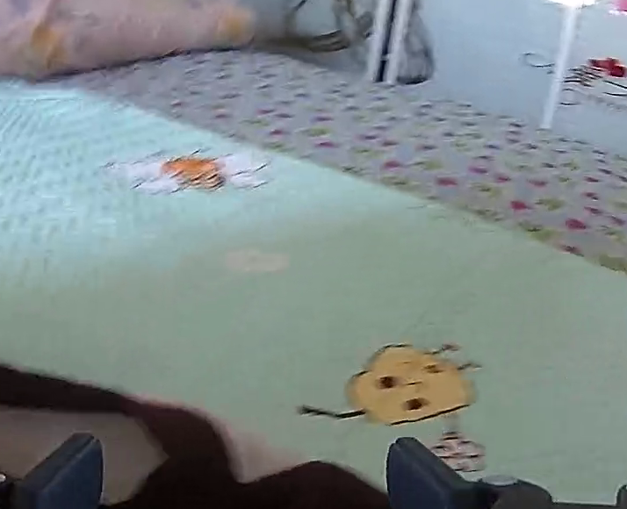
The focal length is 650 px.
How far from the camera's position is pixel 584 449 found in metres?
0.372

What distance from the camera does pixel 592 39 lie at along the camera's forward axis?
2.032 m

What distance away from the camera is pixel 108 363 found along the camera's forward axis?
0.379m

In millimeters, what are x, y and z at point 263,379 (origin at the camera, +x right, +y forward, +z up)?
(-30, 391, -75)

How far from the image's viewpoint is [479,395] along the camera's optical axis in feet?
1.345

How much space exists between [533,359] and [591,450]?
10.5 centimetres

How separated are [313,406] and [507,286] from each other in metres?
0.284

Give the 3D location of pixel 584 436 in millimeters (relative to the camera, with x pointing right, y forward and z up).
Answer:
(176, 384, -113)

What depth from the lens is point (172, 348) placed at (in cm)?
40.9

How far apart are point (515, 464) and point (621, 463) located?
3.10 inches

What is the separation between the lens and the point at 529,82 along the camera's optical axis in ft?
7.081

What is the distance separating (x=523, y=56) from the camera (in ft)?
7.011

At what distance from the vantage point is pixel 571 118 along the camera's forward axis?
2140 millimetres

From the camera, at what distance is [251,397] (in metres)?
0.372

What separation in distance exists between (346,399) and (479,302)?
20.5cm

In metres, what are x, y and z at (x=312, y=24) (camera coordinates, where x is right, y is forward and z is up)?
(0.006, 2.355, 0.864)
